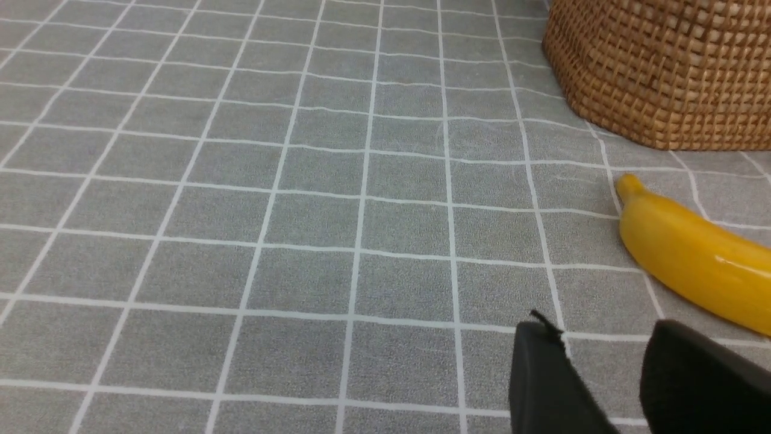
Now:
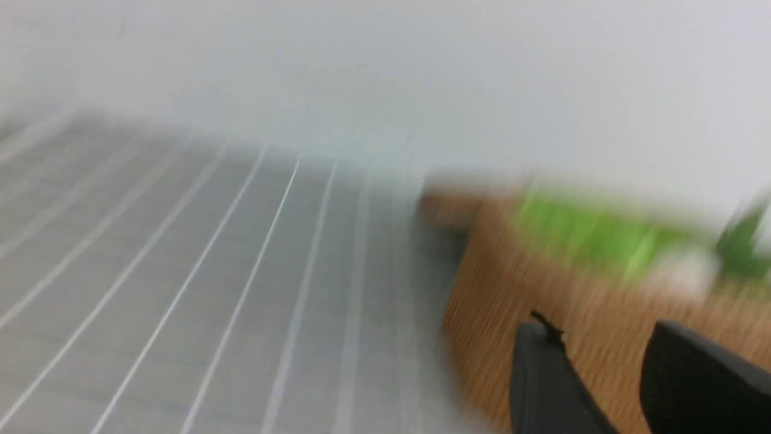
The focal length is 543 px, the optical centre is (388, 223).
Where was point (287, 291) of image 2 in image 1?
[354, 54]
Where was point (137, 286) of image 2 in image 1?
[196, 57]
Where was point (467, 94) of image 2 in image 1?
out of view
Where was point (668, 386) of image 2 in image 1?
on the gripper
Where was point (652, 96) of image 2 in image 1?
out of view
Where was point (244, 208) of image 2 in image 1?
out of view
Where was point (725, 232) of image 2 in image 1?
out of view
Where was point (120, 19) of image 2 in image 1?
out of view
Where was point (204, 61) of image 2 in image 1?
out of view
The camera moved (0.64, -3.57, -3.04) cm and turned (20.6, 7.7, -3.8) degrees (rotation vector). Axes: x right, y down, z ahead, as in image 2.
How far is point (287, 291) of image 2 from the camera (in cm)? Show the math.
Same point in image 1: (354, 54)
Lens distortion: small
Corrected for the turn = (354, 54) rotated by (-20.6, -7.7, 3.8) degrees = (287, 249)
Shift in y = 249 - 291 = -42 px
Pixels from centre = 249 - 223 = 26 px
Depth = (focal length * move down - pixels from centre * move ahead) / shift = (543 * (-3.57) - 26 * (-3.04)) / (-42) = (-1938.51 - (-79.04)) / (-42) = -1859.47 / (-42) = 44.3 cm
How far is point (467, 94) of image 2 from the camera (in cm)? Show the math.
Same point in image 1: out of view, so can't triangulate
Depth by eye ≈ 66.4 cm
